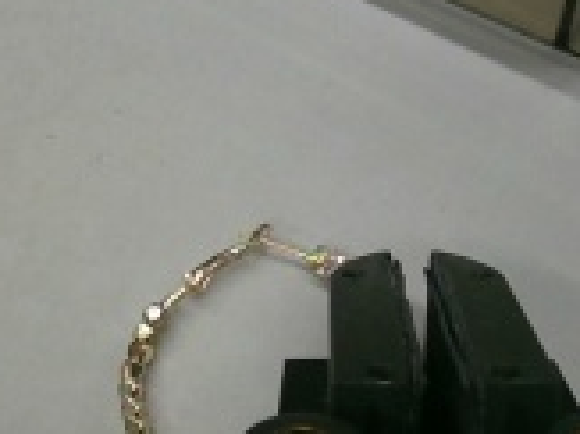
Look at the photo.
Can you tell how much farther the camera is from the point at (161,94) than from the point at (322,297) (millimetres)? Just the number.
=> 24
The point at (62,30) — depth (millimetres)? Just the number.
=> 154
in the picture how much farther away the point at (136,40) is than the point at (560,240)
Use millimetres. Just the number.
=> 33
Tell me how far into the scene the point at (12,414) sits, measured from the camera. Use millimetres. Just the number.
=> 117
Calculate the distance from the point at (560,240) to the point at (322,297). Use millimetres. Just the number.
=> 38
